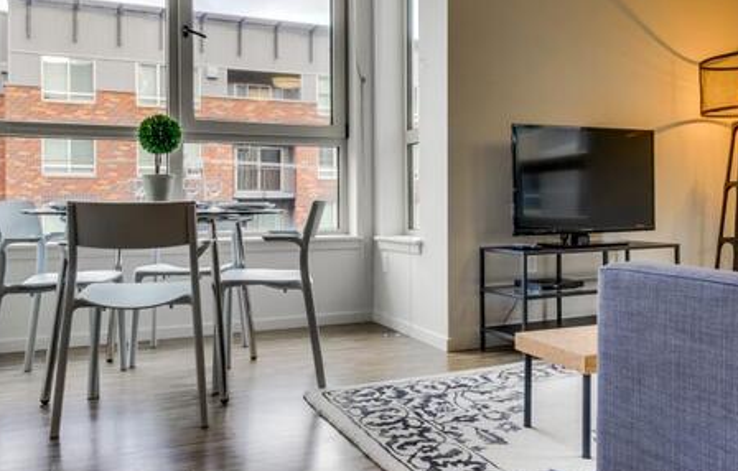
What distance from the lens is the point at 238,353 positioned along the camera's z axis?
347cm

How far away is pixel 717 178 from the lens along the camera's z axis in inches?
169

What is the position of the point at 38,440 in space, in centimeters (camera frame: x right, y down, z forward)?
(-111, 69, 223)

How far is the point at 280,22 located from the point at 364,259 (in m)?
1.65

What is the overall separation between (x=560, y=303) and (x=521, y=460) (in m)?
1.78

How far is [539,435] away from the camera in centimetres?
220

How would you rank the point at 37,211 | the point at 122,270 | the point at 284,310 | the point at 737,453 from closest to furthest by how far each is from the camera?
1. the point at 737,453
2. the point at 37,211
3. the point at 122,270
4. the point at 284,310

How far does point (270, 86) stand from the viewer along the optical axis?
422 cm

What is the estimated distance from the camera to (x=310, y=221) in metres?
2.83

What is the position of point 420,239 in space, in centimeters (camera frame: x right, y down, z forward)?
(30, 2, 377)

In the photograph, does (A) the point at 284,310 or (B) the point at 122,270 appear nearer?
(B) the point at 122,270

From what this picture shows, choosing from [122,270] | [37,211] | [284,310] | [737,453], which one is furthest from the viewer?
[284,310]

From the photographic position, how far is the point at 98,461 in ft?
6.71

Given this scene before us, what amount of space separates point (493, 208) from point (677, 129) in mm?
1510

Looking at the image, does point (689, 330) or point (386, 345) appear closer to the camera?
point (689, 330)

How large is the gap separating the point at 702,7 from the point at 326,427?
3727 millimetres

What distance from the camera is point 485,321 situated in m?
3.58

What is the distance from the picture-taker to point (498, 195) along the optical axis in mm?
3609

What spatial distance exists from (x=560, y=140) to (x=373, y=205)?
1383 millimetres

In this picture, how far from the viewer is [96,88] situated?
151 inches

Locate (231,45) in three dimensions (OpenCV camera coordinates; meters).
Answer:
(-0.86, -1.20, 4.12)

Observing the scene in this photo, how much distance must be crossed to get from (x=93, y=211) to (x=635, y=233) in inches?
124

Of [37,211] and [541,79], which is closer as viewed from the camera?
[37,211]
